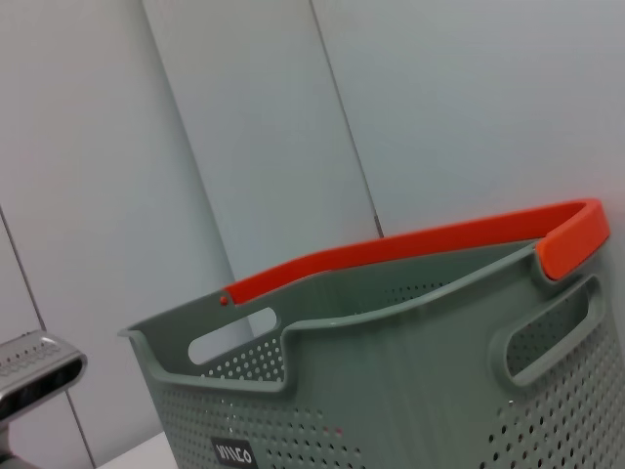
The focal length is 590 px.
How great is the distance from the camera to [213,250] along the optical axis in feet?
3.109

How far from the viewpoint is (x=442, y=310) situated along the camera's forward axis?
0.943 feet

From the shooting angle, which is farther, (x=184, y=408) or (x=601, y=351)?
(x=184, y=408)

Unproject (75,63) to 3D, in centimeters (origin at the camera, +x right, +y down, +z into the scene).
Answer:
(-34.4, -24.5, 84.8)

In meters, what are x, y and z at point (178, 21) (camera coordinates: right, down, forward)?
(-0.188, -0.289, 0.800)

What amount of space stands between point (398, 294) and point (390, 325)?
313 millimetres

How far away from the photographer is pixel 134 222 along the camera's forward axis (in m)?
0.883

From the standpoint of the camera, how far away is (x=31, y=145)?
812 millimetres

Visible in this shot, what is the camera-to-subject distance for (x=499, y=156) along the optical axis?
470mm

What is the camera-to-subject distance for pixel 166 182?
91.4 cm

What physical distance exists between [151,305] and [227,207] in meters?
0.187

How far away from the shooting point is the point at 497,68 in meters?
0.447

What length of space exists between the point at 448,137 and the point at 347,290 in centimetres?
21.7

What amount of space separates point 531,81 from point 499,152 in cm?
6.1

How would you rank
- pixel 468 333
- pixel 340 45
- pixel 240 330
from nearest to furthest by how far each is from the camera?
pixel 468 333, pixel 340 45, pixel 240 330

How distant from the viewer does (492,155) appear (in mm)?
474

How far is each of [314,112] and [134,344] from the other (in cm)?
30.0

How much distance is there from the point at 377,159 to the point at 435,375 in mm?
324

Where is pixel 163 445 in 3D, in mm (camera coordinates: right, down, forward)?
(-208, 280, 802)

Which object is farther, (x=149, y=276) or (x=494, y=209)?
(x=149, y=276)

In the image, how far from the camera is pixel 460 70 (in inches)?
18.63

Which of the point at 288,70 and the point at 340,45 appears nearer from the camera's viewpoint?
the point at 340,45

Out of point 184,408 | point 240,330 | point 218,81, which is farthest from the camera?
point 240,330
